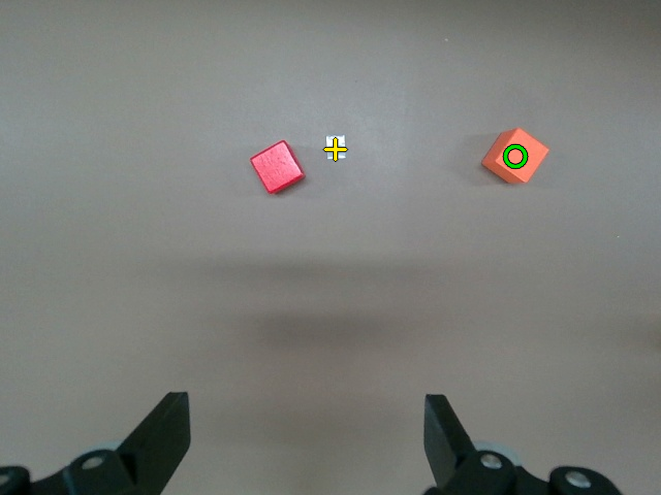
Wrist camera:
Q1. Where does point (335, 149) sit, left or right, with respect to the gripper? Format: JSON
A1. {"estimate": "right"}

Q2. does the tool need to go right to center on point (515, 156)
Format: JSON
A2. {"estimate": true}

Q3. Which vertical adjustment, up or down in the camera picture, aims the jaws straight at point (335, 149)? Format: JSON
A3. {"estimate": "up"}

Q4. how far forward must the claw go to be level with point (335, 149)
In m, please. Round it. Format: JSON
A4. {"estimate_m": 0.38}

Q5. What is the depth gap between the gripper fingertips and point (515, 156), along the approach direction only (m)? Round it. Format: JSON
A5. {"estimate_m": 0.34}

